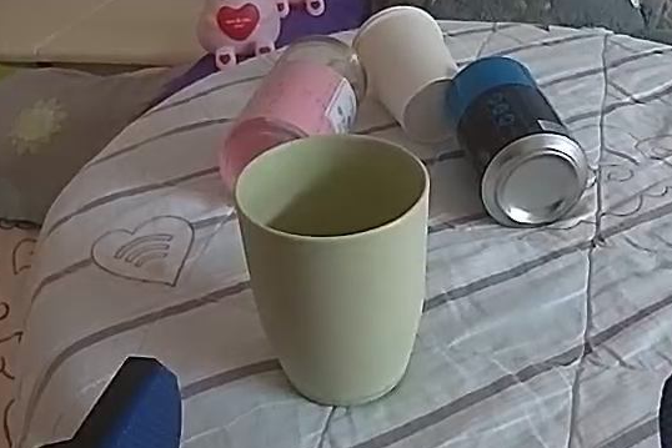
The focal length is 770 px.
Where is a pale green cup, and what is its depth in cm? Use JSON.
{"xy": [332, 270], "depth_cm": 28.7}
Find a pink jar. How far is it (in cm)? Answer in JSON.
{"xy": [295, 111], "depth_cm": 45.1}
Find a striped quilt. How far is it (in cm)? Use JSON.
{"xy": [555, 379], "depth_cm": 34.2}
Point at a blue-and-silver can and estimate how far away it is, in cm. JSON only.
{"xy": [517, 149], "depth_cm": 42.8}
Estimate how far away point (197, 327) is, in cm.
37.8
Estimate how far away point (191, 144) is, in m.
0.543
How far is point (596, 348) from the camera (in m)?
0.357
